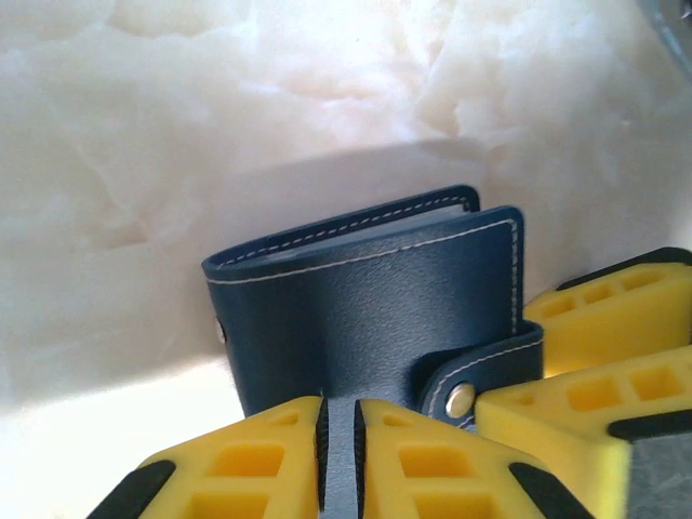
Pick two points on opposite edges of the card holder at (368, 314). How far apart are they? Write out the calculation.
Physical size ≈ 7.7 cm
Edge pixels: (238, 395), (522, 315)
Apparent size = √((522 - 238)² + (395 - 315)²) = 295 px
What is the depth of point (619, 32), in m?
0.132
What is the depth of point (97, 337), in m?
0.098
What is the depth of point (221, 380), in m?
0.110
